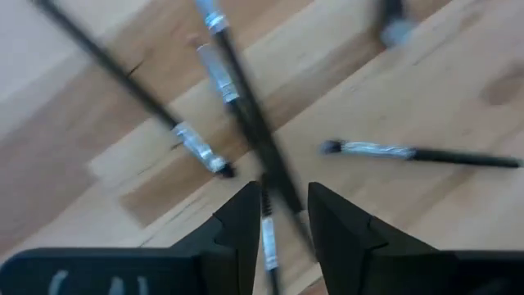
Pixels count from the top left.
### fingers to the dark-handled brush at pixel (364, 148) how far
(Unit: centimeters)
6.6

